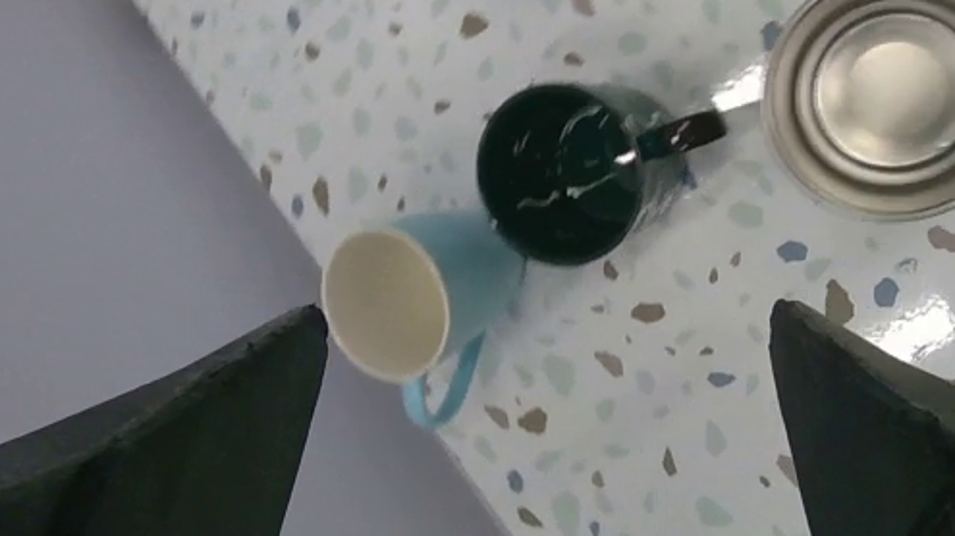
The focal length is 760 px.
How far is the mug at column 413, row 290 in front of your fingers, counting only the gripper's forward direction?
6.1 in

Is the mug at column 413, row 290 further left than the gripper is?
Yep

